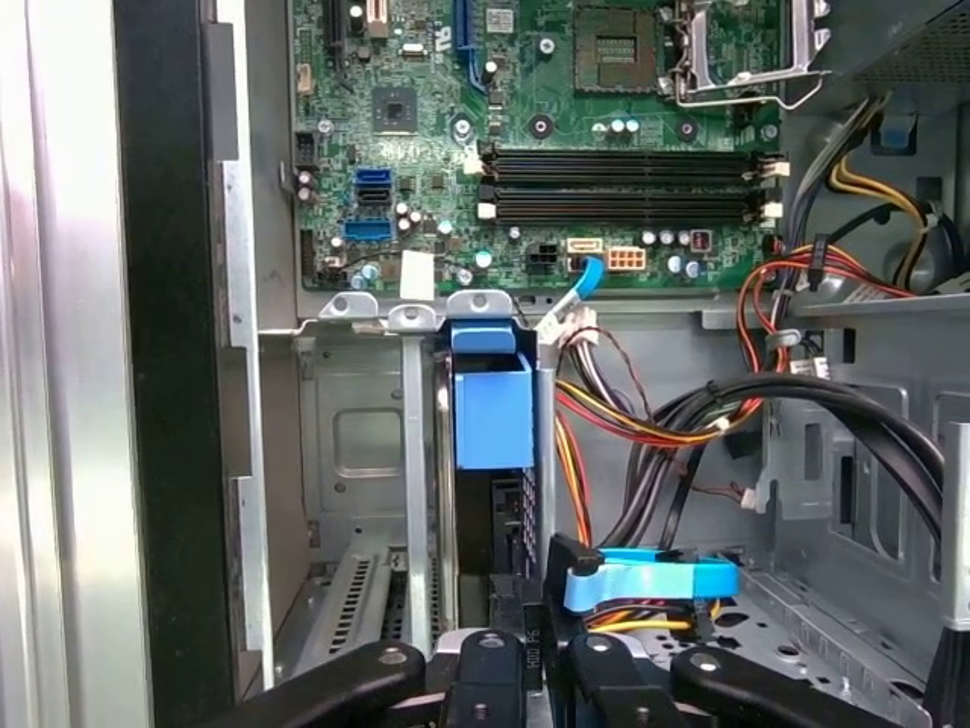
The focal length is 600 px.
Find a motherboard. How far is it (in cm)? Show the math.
Location: (503, 137)
Endpoints: (294, 147), (778, 147)
Apparent span = 778 − 294 = 484 px
Real span ≈ 24.9 cm
Depth = focal length × real span ÷ apparent span = 600 × 24.9 ÷ 484 = 30.9 cm
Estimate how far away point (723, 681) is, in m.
0.101
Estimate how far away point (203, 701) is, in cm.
14.7
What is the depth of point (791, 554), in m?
0.319
